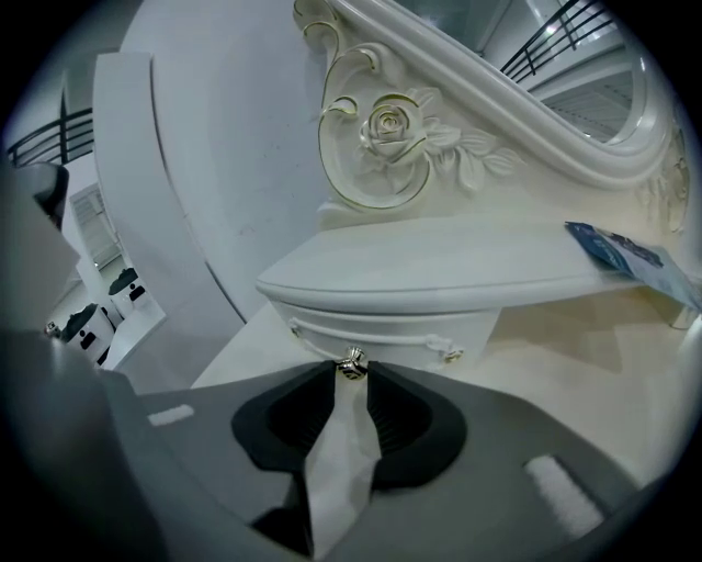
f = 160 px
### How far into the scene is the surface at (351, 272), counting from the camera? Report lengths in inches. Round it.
4 in from the camera.

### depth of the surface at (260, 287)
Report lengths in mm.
Somewhere near 132 mm.

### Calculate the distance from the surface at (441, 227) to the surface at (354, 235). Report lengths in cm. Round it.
It comes to 9 cm.

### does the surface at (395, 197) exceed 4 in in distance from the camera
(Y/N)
Y

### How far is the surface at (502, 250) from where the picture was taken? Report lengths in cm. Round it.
It's roughly 8 cm from the lens.

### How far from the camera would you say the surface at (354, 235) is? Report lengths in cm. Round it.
17 cm from the camera.

